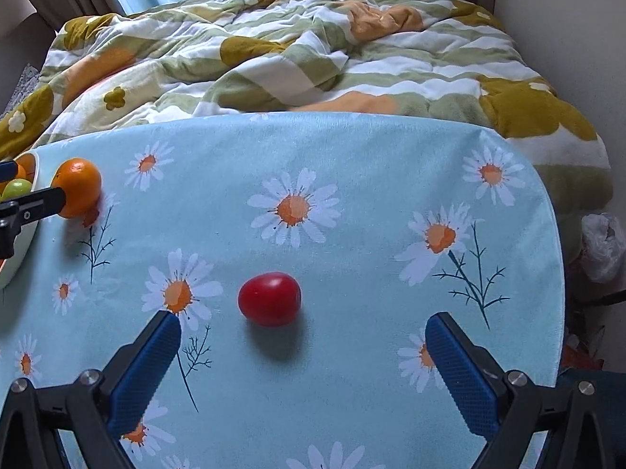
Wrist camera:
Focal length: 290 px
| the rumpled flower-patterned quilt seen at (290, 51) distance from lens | 18 in |
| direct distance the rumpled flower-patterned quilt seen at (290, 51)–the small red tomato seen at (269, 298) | 19 in |
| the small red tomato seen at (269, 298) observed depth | 6 in |
